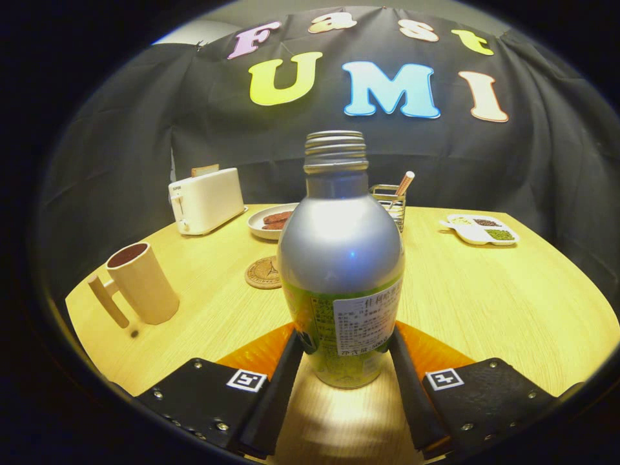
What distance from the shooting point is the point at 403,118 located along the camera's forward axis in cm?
52.3

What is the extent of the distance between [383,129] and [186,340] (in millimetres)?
737

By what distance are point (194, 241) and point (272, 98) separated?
64.3 centimetres

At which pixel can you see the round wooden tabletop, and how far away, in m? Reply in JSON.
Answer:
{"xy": [509, 291], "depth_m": 0.162}

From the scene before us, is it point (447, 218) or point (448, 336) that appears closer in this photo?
point (448, 336)

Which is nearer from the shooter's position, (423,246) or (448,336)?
(448,336)

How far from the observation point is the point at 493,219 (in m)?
0.355

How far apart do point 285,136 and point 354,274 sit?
2.481ft

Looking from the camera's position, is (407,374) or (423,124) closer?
(407,374)

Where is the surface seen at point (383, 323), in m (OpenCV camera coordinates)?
(0.035, 0.052, 0.091)

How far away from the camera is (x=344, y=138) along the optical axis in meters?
0.077

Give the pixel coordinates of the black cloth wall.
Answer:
(573, 168)

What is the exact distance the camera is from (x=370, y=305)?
3.20 inches

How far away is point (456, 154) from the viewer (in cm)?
49.8

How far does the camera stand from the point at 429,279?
0.229 meters

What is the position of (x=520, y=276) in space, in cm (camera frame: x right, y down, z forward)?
(29.0, 6.8, 17.9)

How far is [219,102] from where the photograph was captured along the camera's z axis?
2.404ft

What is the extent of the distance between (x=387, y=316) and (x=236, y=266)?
299mm

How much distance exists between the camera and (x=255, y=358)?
9.0cm
